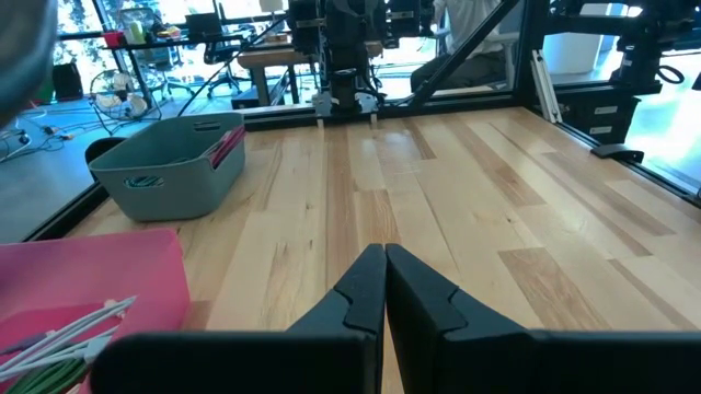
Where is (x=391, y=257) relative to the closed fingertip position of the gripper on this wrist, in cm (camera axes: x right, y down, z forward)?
(0.0, -0.4, -1.5)

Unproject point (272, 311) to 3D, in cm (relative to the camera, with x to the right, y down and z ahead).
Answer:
(-6.8, 9.3, 29.6)

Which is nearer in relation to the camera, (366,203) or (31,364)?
(31,364)

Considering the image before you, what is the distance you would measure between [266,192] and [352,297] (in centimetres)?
43.1

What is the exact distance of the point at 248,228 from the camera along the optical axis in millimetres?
411

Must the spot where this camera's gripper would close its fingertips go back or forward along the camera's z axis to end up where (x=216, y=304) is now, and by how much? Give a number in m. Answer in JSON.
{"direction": "forward", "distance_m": 0.198}

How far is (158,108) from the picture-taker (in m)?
4.12

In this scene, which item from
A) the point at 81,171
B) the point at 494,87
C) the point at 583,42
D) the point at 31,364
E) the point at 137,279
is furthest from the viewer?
the point at 583,42

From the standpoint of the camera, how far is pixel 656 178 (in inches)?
16.84

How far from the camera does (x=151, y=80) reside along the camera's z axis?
4.15m

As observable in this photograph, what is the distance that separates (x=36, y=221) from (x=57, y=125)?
239.2 cm

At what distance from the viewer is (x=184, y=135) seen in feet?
1.87

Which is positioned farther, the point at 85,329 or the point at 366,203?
the point at 366,203

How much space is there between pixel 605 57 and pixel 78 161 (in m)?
5.66

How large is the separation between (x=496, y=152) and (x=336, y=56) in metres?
0.34

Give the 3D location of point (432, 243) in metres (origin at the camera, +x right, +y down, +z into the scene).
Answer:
(0.080, 0.043, 0.358)

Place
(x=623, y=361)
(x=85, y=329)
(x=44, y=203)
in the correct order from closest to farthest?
(x=623, y=361), (x=85, y=329), (x=44, y=203)

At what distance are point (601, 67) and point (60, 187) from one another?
17.614 feet

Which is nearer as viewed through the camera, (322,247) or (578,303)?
(578,303)

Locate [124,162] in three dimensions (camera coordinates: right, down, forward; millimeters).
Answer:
(-303, -50, 467)

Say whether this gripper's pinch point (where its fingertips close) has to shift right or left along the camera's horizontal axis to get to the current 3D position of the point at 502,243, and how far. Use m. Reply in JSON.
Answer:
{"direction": "right", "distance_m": 0.137}

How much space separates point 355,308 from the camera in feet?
0.22

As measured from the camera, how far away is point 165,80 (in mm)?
4112

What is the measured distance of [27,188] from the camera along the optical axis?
8.973 ft

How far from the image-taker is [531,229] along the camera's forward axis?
0.36 m

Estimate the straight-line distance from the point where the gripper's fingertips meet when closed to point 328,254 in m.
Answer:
0.25

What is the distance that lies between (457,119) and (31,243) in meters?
0.64
